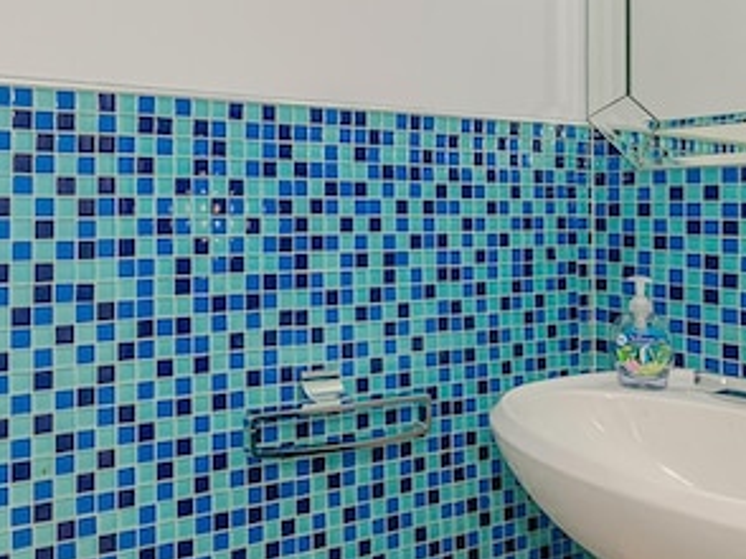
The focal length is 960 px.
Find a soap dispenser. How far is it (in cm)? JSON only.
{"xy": [643, 341], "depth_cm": 131.5}
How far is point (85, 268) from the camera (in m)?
1.07
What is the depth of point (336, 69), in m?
1.24
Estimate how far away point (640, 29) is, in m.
1.41
